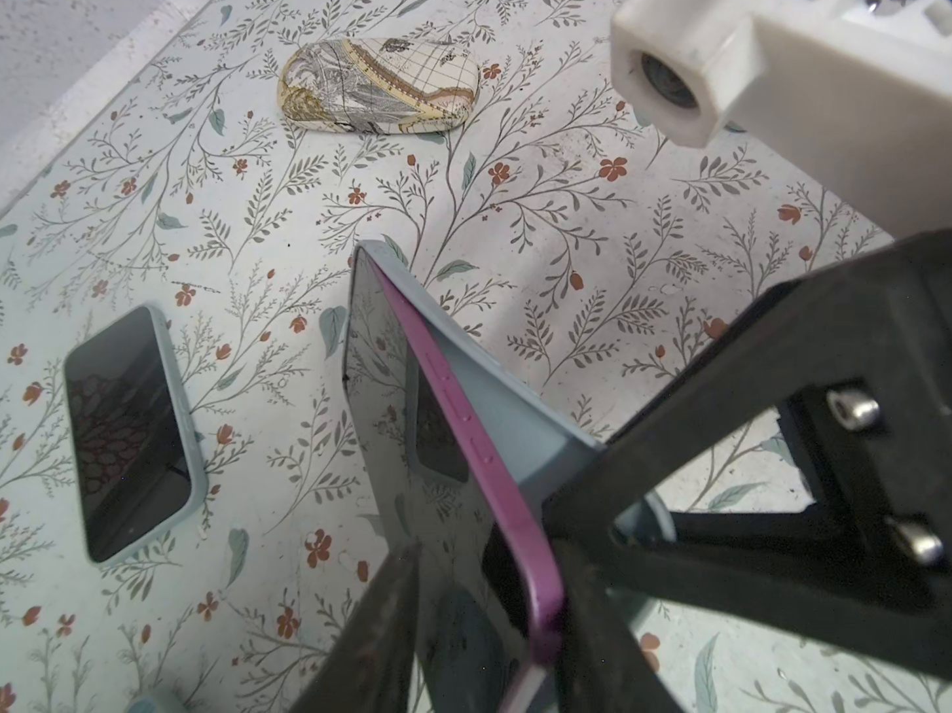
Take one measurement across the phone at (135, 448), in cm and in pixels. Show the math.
Physical size ≈ 14.7 cm
Edge pixels: (114, 322), (150, 538)
Apparent size = √((150 − 114)² + (538 − 322)²) = 219 px
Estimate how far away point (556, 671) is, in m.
0.084
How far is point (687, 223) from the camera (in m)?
0.261
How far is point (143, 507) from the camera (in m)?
0.256
